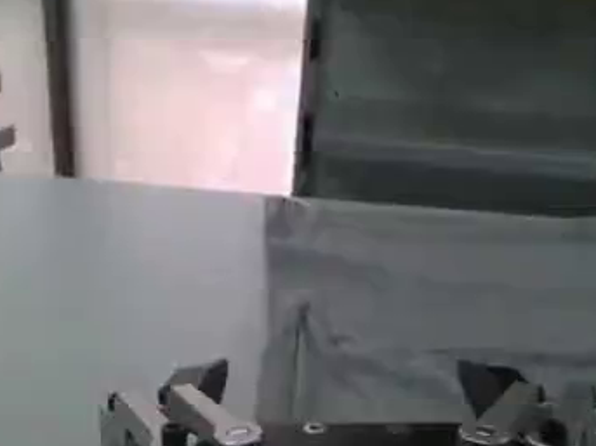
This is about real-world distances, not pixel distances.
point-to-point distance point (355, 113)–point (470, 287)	0.90 metres
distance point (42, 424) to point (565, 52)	1.42 metres
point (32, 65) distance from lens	1.64 metres
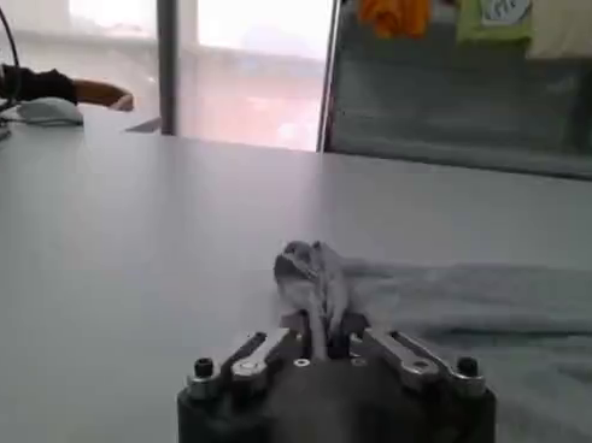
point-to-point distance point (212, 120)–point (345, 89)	0.64 metres
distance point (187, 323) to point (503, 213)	0.38 metres
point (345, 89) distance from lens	1.48 metres
